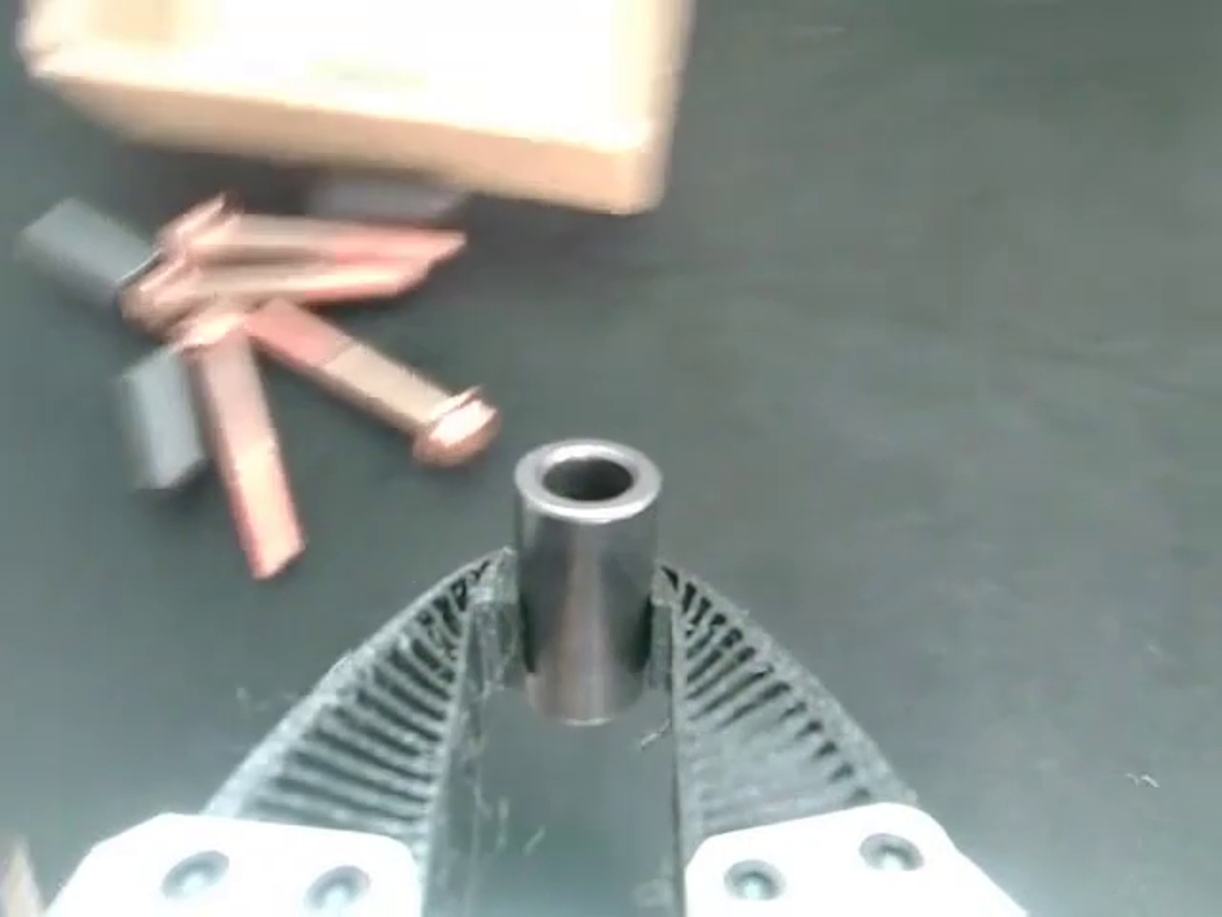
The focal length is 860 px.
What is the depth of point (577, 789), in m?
0.230
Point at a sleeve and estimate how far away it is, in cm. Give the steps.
Pixel: (587, 554)
Edges: (518, 582), (652, 582)
Apparent span = 652 - 518 = 134 px
Real span: about 1.8 cm
Distance = focal length * real span / apparent span = 860 * 1.8 / 134 = 11.6 cm
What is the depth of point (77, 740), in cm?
23.8
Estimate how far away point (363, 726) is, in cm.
9.2
